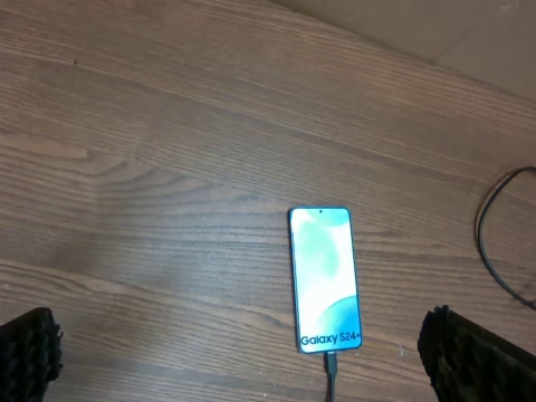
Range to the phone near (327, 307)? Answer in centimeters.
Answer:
39.8 cm from the camera.
